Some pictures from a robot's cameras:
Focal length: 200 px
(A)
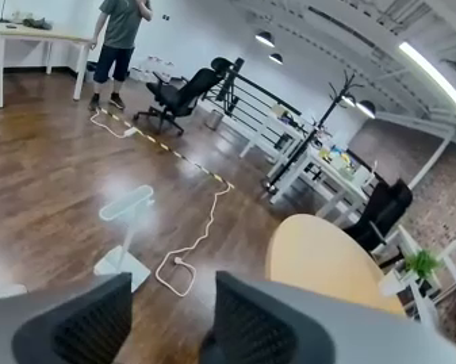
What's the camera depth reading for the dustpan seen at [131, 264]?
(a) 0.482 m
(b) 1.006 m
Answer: (b)
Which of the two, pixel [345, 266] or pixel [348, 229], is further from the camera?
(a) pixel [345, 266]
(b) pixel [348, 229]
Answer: (b)
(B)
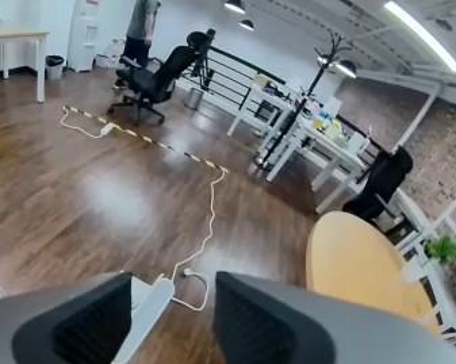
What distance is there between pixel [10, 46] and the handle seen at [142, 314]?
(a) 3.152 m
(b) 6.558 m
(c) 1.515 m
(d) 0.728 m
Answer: (a)
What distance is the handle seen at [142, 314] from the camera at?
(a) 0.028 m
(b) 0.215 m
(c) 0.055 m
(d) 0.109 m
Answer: (b)
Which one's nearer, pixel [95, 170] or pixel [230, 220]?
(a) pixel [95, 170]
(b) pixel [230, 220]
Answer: (a)
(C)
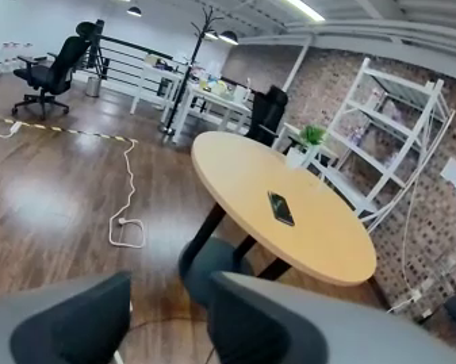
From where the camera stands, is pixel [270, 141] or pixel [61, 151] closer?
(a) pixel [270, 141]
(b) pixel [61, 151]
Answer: (b)
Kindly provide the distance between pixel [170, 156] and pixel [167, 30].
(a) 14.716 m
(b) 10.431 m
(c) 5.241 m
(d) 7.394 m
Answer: (c)
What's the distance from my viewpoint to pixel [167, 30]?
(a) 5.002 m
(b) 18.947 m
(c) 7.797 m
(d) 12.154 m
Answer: (a)
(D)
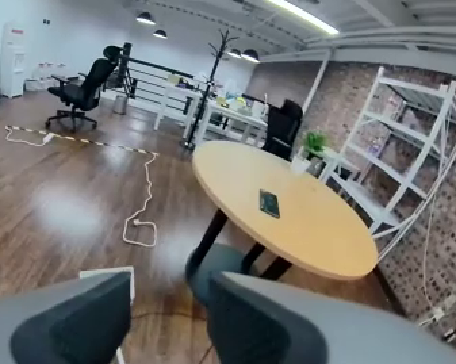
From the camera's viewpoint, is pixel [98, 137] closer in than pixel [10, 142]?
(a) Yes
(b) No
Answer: (b)
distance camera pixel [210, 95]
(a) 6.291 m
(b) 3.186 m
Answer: (b)
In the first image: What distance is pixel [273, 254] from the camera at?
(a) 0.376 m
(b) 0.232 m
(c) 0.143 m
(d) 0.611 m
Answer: (d)
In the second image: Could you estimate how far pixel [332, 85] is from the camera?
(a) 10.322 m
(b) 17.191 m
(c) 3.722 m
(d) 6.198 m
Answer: (d)
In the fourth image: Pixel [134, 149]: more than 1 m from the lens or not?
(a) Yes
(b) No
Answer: (a)
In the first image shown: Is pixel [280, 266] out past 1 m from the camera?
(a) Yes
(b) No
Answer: (b)
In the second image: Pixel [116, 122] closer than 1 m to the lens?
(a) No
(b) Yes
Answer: (a)
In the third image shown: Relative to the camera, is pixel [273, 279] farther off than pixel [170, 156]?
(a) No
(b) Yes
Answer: (a)
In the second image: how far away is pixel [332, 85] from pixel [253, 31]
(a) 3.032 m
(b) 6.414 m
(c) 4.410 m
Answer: (a)
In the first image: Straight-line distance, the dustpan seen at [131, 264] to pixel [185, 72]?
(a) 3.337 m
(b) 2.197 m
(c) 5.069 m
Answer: (c)
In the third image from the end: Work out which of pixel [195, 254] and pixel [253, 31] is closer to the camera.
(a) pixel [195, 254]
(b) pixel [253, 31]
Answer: (a)
